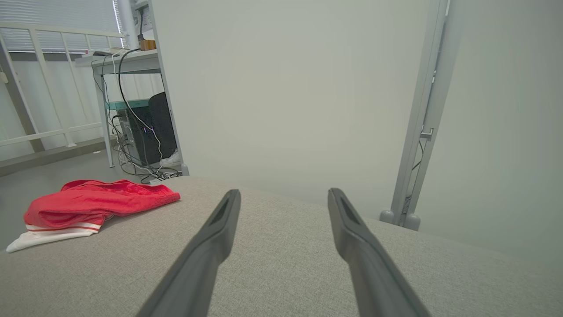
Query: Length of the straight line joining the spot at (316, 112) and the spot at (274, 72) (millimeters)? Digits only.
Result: 191
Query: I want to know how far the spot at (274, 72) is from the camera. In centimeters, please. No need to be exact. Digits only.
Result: 71
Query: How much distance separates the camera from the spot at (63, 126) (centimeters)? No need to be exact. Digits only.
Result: 216
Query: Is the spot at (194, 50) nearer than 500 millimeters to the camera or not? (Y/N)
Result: N
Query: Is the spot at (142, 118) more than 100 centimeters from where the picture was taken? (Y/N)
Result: Y
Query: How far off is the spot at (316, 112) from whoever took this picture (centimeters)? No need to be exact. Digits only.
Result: 69
